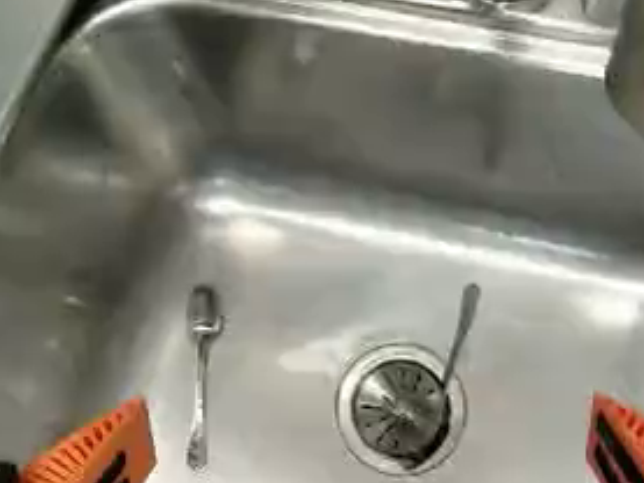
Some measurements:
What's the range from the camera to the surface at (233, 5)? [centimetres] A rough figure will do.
About 37 cm.
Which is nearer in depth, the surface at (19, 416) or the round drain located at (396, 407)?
It looks like the surface at (19, 416) is nearer.
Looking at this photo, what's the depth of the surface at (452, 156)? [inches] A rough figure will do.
Roughly 17 in.
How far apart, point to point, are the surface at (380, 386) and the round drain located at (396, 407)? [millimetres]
That's roughly 23 mm.
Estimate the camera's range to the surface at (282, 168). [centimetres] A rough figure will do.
That's 49 cm.
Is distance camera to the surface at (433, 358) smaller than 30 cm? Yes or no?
No.
